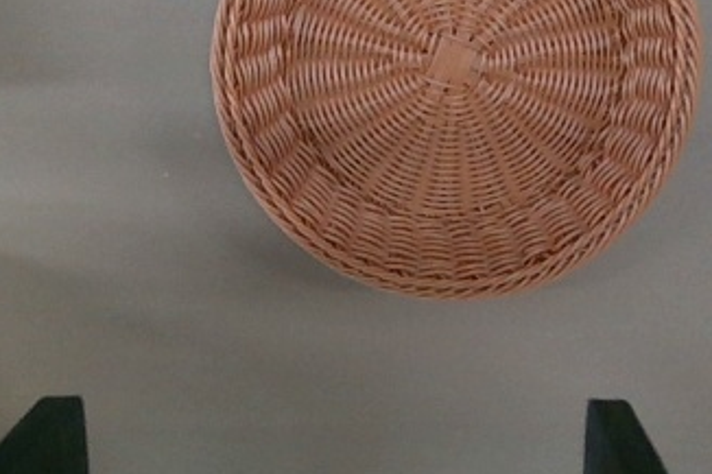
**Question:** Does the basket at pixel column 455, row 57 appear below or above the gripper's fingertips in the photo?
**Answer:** above

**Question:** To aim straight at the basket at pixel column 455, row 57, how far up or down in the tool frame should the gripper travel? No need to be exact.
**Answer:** up: 4cm

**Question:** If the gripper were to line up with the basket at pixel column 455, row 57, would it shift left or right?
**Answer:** right

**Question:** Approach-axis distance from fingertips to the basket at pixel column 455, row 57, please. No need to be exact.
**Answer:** 40cm

